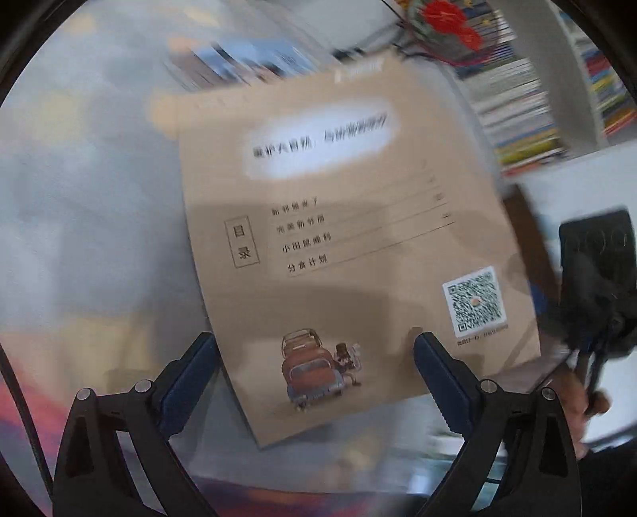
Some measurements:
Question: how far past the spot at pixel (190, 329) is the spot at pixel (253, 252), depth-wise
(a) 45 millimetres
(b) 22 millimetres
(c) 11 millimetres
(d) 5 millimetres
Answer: (b) 22 millimetres

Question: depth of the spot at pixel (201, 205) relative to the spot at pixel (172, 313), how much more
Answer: 20 millimetres.

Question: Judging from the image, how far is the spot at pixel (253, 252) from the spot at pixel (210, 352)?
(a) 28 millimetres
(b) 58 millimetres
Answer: (b) 58 millimetres

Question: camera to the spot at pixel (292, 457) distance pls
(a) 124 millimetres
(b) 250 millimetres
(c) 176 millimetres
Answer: (a) 124 millimetres

